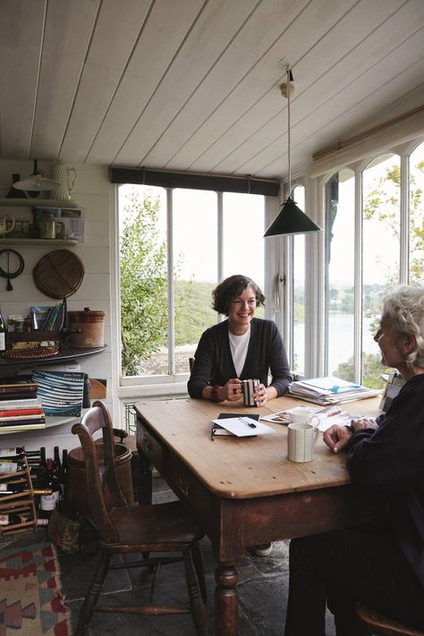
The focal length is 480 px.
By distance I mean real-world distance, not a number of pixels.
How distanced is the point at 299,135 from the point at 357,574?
262 cm

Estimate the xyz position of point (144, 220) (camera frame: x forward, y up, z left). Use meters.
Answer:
(3.80, 0.77, 0.54)

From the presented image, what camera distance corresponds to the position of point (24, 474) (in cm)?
279

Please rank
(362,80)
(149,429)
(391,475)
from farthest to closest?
(362,80) > (149,429) > (391,475)

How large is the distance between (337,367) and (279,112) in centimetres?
175

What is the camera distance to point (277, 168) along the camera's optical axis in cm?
382

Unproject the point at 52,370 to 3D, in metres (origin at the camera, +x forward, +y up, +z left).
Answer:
(3.32, -0.37, 1.11)

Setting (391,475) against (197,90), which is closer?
(391,475)

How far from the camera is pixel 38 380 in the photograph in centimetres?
305

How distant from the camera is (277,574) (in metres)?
2.30

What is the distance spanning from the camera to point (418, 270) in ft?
8.71

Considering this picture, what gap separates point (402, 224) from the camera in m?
2.72

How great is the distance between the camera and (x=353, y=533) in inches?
56.5

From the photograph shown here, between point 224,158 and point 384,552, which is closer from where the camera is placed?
point 384,552

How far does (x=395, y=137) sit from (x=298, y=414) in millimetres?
1771

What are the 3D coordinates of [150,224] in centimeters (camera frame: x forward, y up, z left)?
(383, 74, 49)

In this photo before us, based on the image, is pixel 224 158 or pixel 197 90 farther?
pixel 224 158

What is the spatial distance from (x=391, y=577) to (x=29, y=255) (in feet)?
9.79

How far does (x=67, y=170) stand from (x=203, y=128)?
110 centimetres

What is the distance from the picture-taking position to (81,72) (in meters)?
2.26

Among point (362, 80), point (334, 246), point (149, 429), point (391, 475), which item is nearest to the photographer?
point (391, 475)

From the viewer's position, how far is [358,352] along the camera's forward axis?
3189mm

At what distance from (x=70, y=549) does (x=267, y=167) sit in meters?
2.97
